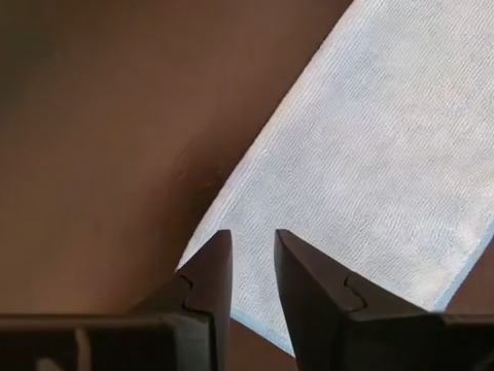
The cloth located at (398, 153) is on the left or the right of the end effector? -> right
From the camera, how far is the cloth located at (398, 153)? Give it in millimetres. No need to be exact. -> 196 mm
